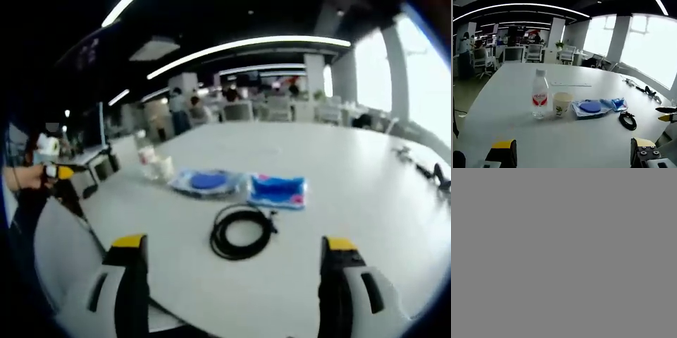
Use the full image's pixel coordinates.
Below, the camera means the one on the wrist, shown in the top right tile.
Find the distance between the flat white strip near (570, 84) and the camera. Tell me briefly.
The estimated depth of the flat white strip near (570, 84) from the camera is 697 millimetres.

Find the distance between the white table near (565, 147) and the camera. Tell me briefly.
The estimated depth of the white table near (565, 147) from the camera is 246 millimetres.

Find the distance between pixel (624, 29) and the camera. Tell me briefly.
The estimated depth of pixel (624, 29) from the camera is 2408 millimetres.

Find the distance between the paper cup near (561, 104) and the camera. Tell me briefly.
The estimated depth of the paper cup near (561, 104) from the camera is 334 millimetres.

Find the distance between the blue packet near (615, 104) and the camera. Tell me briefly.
The estimated depth of the blue packet near (615, 104) from the camera is 491 millimetres.

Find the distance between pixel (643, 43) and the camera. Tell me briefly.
The estimated depth of pixel (643, 43) from the camera is 1937 millimetres.

